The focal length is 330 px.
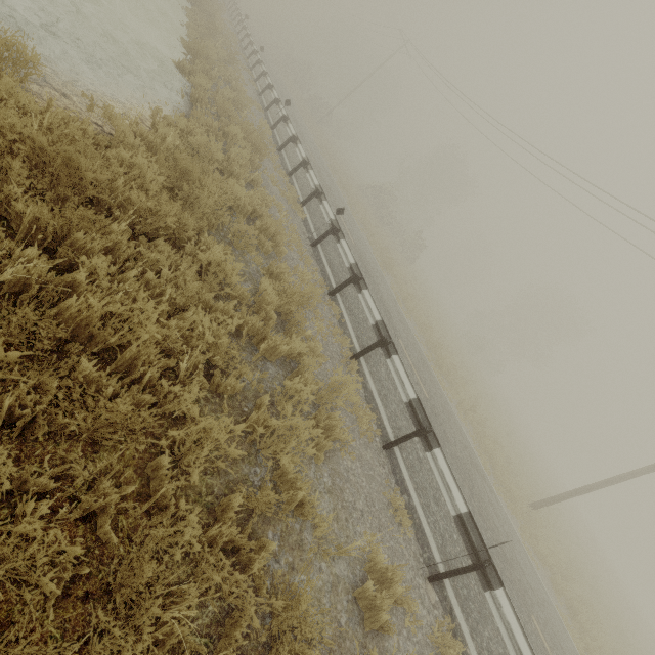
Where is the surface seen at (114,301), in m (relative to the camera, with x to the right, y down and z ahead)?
(-1.97, -0.24, 3.02)

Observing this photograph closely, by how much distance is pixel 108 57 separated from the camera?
6.59 metres

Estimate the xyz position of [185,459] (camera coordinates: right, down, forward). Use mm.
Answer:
(-1267, 1176, 2928)

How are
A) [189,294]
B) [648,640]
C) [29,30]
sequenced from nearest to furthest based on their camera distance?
1. [189,294]
2. [29,30]
3. [648,640]

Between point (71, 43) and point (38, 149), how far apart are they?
15.3 ft

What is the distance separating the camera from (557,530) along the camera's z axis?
17.7m

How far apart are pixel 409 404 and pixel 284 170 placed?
9829 millimetres

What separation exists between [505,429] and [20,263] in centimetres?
2737

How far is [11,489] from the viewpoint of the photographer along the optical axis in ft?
6.71

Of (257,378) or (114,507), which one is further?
(257,378)

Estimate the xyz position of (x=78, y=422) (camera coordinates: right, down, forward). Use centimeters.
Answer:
(-177, 67, 233)

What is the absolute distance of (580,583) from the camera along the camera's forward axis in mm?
14133

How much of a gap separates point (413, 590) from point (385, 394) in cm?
361

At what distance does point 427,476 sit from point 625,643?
1733 centimetres

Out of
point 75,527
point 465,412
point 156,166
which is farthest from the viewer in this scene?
point 465,412

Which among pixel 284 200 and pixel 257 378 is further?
pixel 284 200

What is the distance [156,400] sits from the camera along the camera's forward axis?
2.90 m

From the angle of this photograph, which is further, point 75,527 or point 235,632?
point 235,632

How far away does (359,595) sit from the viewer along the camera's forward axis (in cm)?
360

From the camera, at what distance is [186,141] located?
6574 millimetres
